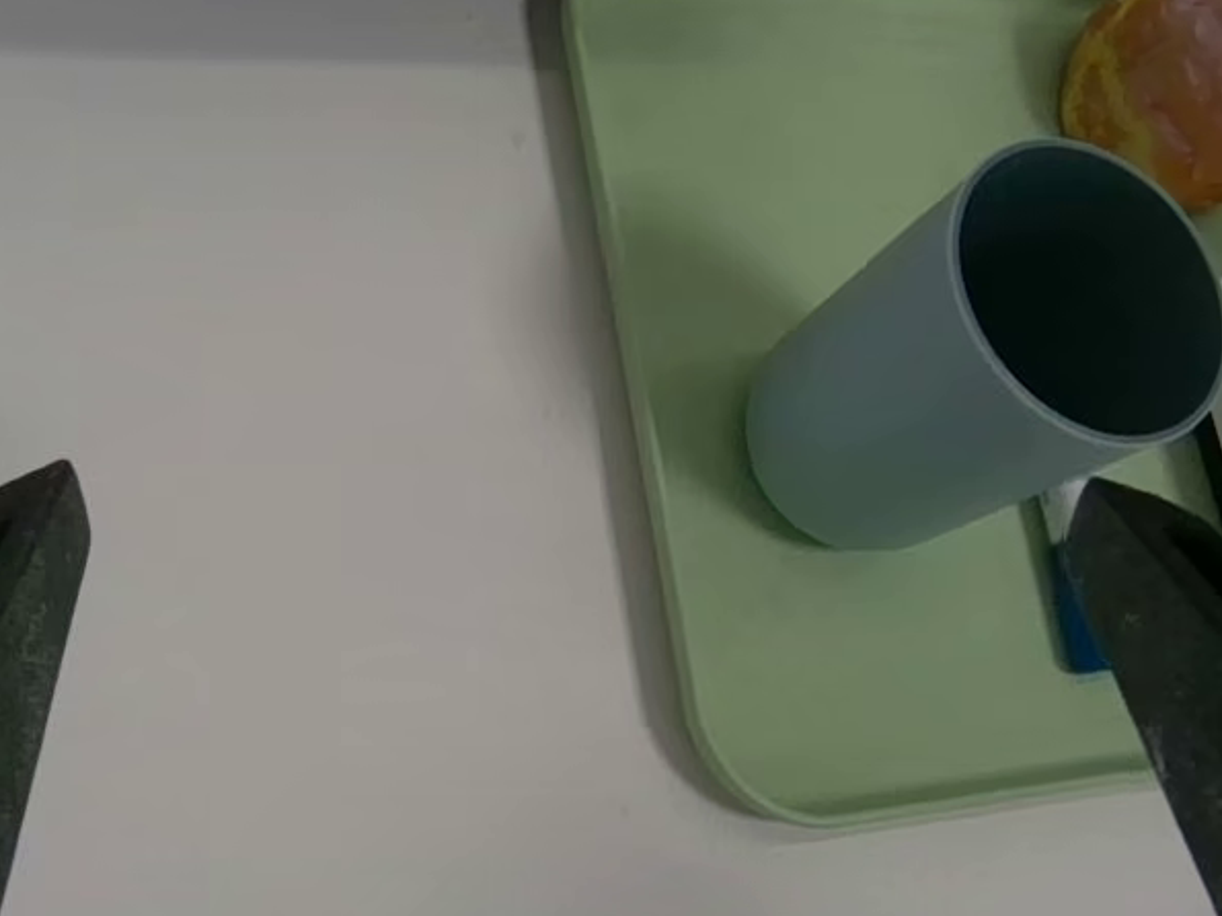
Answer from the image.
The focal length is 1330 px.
The true width of the grey-blue cup near 970,385 is 67 mm.
Measured end to end, the grey-blue cup near 970,385 is approximately 112 mm.
In this image, the depth of the grey-blue cup near 970,385 is roughly 275 mm.
